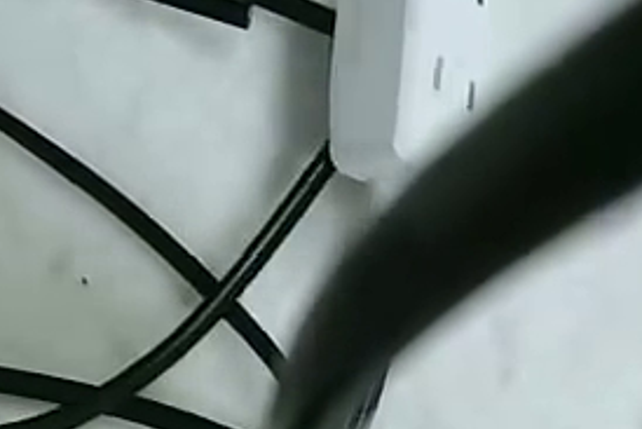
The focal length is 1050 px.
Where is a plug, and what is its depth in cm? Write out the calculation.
Position in the image: (413, 57)
Edges: (335, 48), (490, 57)
Size in the image = √((490 - 335)² + (57 - 48)²) = 155 px
True size ≈ 3.1 cm
Depth = focal length · true size / size in the image = 1050 · 3.1 / 155 = 21.0 cm
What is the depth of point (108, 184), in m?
0.216
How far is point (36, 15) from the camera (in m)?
0.221
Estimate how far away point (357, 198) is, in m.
0.220
